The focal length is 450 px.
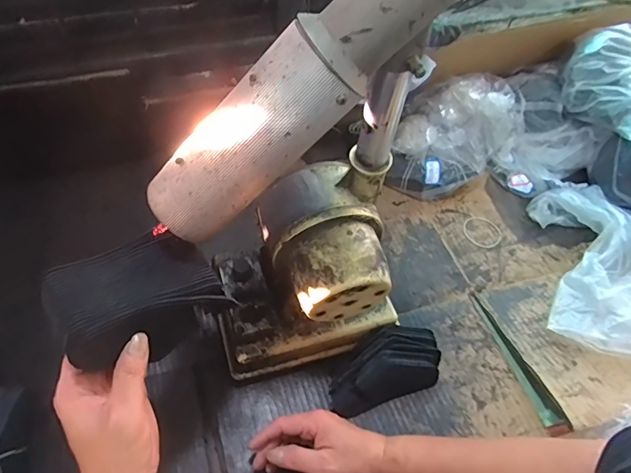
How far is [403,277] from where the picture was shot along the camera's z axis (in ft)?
2.13

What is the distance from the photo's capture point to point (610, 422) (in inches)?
20.60

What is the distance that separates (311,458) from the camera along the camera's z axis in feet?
1.47

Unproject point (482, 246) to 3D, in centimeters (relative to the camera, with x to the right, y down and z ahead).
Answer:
(24.2, 1.5, 69.2)

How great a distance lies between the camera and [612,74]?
707mm

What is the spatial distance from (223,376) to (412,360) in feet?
0.75

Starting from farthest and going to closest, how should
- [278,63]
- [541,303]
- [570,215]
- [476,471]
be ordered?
[570,215] → [541,303] → [476,471] → [278,63]

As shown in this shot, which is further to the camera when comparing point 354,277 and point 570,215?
point 570,215

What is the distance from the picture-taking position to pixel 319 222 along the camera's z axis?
0.44 m

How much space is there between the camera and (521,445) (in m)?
0.42

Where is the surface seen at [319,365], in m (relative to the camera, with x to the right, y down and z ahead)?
(0.003, 0.159, 0.560)

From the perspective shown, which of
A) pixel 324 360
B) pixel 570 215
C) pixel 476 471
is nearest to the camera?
pixel 476 471

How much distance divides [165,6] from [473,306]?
1.807 feet

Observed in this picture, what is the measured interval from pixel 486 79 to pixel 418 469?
564 mm

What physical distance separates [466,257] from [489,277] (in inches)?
1.63

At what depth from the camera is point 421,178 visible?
698mm

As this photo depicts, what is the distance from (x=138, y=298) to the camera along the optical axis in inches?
12.59

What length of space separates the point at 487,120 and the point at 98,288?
0.62 meters

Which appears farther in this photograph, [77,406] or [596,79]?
[596,79]

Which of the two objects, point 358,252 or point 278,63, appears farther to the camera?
point 358,252

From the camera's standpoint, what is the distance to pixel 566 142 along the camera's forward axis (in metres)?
0.77

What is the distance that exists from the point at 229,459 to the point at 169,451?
6.8 cm

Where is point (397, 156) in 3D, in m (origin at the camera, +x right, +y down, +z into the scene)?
(0.124, -0.123, 0.713)
